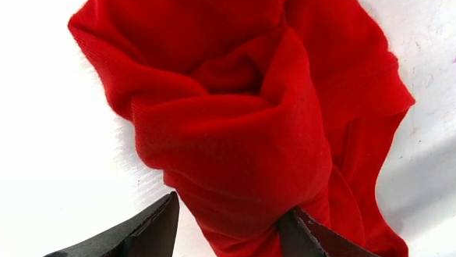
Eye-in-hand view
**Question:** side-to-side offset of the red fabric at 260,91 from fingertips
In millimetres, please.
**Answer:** From here, 14 millimeters right.

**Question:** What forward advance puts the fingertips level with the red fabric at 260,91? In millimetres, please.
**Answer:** That'd be 16 millimeters.

